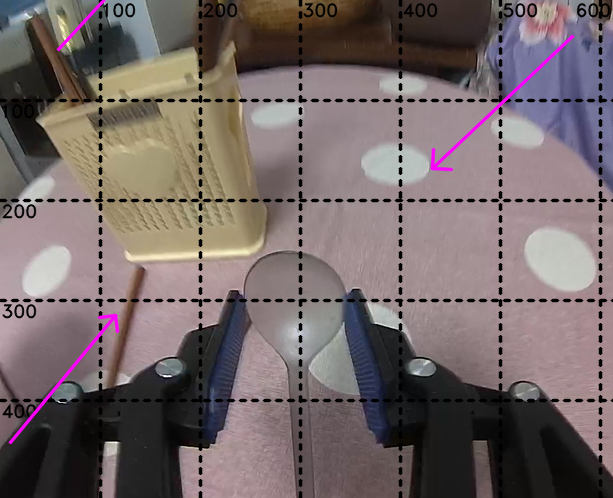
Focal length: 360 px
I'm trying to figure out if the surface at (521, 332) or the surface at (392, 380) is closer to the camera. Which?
Should be the surface at (392, 380).

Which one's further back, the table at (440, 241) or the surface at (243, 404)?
The table at (440, 241) lies farther out.

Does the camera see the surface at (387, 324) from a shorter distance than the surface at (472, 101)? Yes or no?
Yes.

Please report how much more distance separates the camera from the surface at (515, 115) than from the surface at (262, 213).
About 3.2 in.

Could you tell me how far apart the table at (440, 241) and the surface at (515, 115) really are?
Just about 10.3 in.

